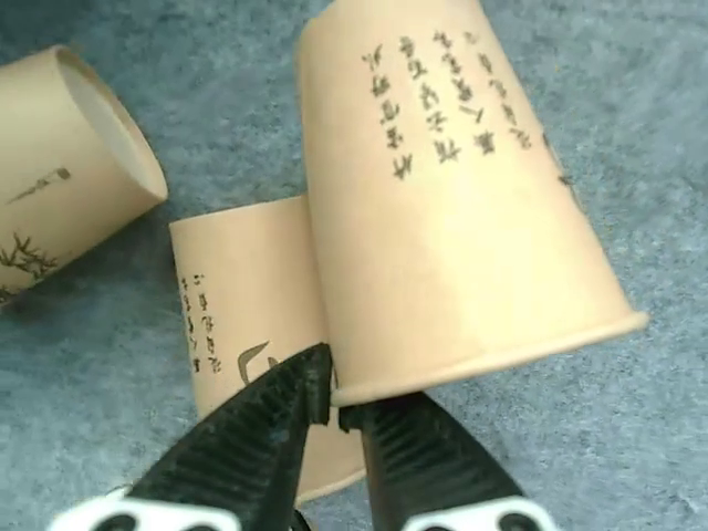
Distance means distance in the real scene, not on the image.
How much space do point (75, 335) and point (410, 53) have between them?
0.576 ft

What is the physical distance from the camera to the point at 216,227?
0.478ft

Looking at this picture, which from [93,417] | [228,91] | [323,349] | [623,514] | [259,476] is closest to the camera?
[259,476]

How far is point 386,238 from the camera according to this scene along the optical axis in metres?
0.10

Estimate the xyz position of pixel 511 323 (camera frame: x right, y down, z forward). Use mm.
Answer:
(26, 10, 89)

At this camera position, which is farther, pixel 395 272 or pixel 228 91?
pixel 228 91

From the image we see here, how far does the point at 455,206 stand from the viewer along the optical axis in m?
0.10

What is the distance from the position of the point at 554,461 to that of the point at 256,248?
6.98 inches

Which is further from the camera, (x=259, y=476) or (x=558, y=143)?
(x=558, y=143)

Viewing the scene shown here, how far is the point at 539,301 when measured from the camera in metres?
0.09

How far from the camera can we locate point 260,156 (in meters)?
0.19

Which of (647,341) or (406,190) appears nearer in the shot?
(406,190)

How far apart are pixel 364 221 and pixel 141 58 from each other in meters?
0.13

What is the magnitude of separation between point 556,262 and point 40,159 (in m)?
0.13

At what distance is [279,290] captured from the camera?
5.67 inches

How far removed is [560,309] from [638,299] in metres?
0.15

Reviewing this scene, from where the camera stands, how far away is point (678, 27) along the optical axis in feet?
0.62

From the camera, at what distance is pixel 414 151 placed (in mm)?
103

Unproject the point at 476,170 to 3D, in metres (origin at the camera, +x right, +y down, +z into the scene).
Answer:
(0.022, -0.019, 0.099)

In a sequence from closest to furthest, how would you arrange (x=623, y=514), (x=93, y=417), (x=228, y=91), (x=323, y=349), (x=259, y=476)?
(x=259, y=476) → (x=323, y=349) → (x=228, y=91) → (x=93, y=417) → (x=623, y=514)

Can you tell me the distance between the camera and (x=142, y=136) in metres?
0.18

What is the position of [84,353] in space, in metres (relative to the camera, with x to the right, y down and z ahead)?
(-0.116, 0.036, 0.206)

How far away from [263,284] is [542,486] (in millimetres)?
175
